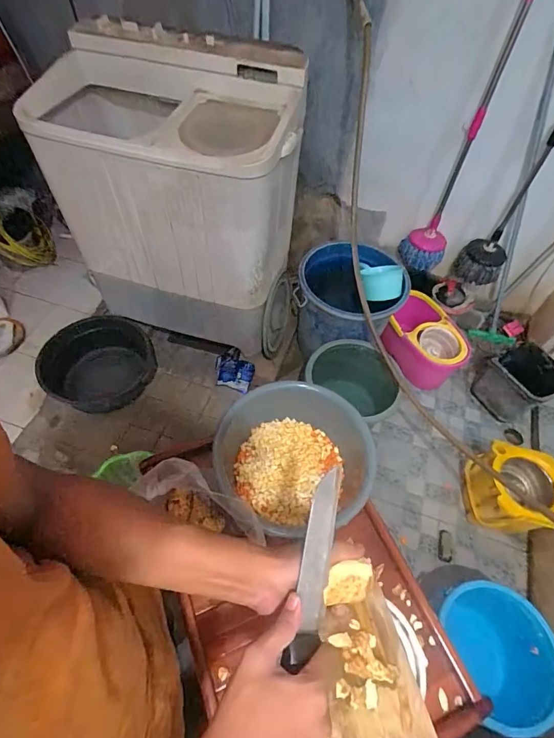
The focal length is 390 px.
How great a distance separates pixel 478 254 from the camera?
64.30 inches

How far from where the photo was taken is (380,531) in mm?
804

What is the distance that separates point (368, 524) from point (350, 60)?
1.709 meters

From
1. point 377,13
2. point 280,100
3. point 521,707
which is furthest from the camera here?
point 377,13

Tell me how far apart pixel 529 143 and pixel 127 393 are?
6.085 feet

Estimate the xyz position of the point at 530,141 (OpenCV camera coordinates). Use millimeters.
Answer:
(974, -877, 1505)

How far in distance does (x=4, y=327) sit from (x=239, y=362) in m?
0.972

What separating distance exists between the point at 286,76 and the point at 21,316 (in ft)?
4.921

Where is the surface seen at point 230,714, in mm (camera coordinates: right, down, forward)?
(-35, 258, 291)

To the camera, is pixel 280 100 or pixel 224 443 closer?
pixel 224 443

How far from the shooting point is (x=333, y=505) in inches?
15.21

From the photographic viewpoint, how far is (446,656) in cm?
69.2

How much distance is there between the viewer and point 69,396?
1.536 meters

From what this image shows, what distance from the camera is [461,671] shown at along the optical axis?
68.5 cm

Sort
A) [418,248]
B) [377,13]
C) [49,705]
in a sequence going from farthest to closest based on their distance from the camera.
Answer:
[418,248] → [377,13] → [49,705]

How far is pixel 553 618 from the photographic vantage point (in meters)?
1.114

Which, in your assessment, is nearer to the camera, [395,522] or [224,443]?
[224,443]

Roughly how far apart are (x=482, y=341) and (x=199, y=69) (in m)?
1.604

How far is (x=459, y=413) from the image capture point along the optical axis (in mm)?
1690

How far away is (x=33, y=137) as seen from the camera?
1036mm

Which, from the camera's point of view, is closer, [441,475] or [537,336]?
[441,475]

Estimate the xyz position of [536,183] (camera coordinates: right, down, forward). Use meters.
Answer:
(0.996, -0.711, 1.502)

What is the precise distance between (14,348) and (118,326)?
1.342ft
